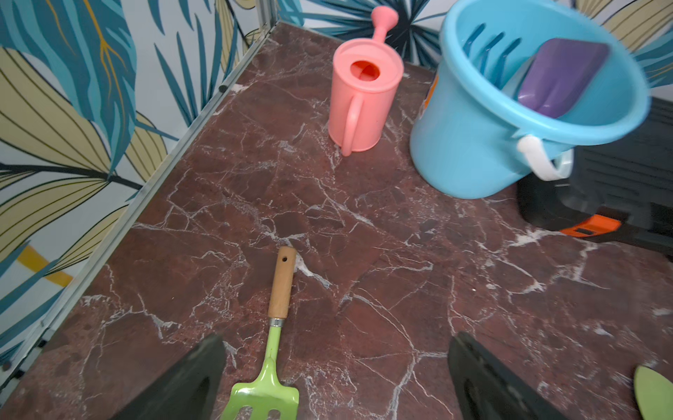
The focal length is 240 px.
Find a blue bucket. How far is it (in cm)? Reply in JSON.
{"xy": [477, 143], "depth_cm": 26.1}
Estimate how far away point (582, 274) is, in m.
0.39
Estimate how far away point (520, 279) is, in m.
0.36
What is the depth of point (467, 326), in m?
0.32
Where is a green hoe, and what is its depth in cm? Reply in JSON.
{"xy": [263, 394], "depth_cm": 26.2}
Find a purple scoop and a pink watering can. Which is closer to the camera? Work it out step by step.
Purple scoop: pixel (569, 62), depth: about 24.5 cm
Pink watering can: pixel (368, 63), depth: about 31.7 cm
Depths: 24.5 < 31.7
Closer to the camera: purple scoop
